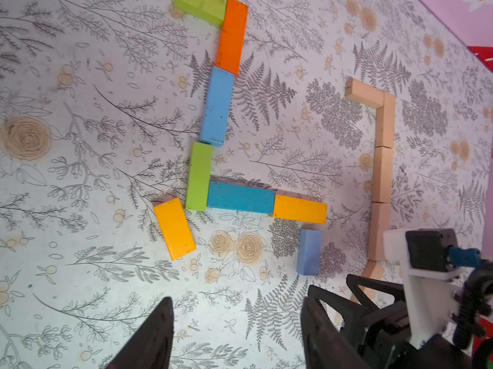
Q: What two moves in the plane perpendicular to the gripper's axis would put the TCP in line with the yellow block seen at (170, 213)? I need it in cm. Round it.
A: left: 7cm; down: 5cm
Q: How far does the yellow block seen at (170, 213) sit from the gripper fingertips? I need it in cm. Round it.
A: 16cm
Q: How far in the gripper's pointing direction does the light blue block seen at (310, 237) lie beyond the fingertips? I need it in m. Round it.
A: 0.18m
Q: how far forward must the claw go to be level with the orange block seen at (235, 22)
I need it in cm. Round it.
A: 27cm
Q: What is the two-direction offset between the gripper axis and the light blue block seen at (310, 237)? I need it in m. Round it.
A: right: 0.10m; down: 0.12m
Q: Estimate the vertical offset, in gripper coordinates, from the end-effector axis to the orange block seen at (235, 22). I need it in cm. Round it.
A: up: 13cm
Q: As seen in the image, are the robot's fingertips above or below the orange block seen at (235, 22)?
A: below
